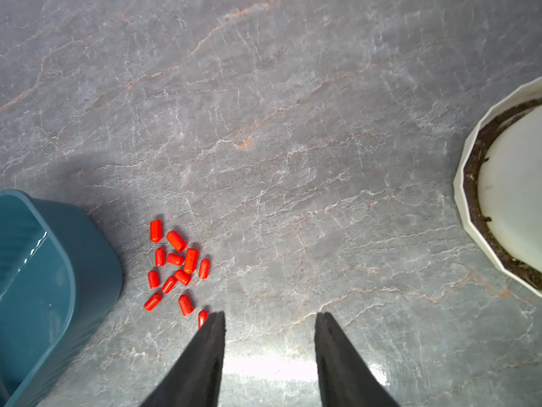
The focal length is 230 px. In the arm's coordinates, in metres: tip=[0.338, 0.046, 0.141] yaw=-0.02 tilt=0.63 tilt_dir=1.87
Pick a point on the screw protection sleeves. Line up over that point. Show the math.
Screw protection sleeves: pixel (191, 260)
Spot straight below the gripper: (298, 273)
Error right in the image ≈ -0.112 m
Error up in the image ≈ 0.009 m
Image right, in the arm's axes = (cos(yaw), sin(yaw)) = (cos(-0.02), sin(-0.02)) = (1.000, -0.020)
Image up, in the arm's axes = (-sin(yaw), cos(yaw)) = (0.020, 1.000)
Move = error right × image right + error up × image up = -0.112 × (1.000, -0.020) + 0.009 × (0.020, 1.000) = (-0.112, 0.011) m
Target = tip + move = (0.338, 0.046) + (-0.112, 0.011) = (0.226, 0.057) m
Distance to move = √((-0.112)² + 0.011²) = 0.113 m
Lined up before the move (within 0.02 m)? 0.113 ≥ 0.02, so no
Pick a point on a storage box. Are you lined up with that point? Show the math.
Storage box: pixel (92, 254)
Spot straight below the gripper: (298, 273)
Error right in the image ≈ -0.205 m
Error up in the image ≈ 0.016 m
Image right, in the arm's axes = (cos(yaw), sin(yaw)) = (cos(-0.02), sin(-0.02)) = (1.000, -0.020)
Image up, in the arm's axes = (-sin(yaw), cos(yaw)) = (0.020, 1.000)
Move = error right × image right + error up × image up = -0.205 × (1.000, -0.020) + 0.016 × (0.020, 1.000) = (-0.205, 0.020) m
Target = tip + move = (0.338, 0.046) + (-0.205, 0.020) = (0.133, 0.066) m
Distance to move = √((-0.205)² + 0.020²) = 0.206 m
Lined up (within 0.02 m)? 0.206 ≥ 0.02, so no
